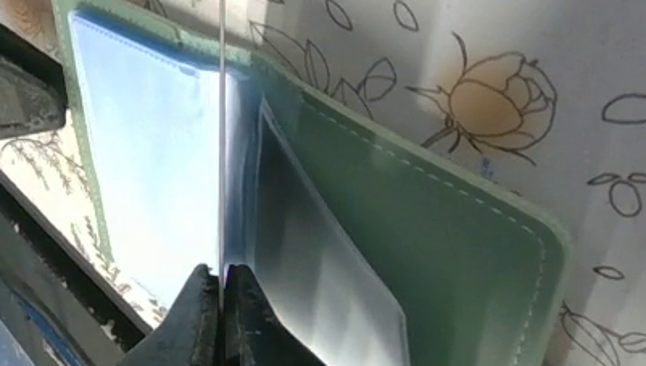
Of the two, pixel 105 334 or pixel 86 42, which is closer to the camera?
pixel 86 42

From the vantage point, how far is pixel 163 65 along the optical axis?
0.533 feet

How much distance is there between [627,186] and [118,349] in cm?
24.2

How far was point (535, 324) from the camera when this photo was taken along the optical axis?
12.8cm

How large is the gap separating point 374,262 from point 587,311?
45mm

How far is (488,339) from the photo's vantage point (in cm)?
13.7

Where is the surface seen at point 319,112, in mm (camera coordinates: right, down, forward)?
(-1, -15, 147)

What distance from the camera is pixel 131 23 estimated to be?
0.592ft

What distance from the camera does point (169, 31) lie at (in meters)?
0.171

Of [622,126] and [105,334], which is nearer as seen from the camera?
[622,126]

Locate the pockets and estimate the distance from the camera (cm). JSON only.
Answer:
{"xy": [150, 136], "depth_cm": 18.2}

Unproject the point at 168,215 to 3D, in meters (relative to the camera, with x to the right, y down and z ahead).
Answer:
(-0.044, 0.009, 0.193)

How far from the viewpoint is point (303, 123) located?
0.151m

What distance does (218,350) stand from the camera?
0.106 m

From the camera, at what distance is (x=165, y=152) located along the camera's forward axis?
0.590 feet

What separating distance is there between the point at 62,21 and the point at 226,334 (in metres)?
0.140

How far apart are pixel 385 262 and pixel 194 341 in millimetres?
61
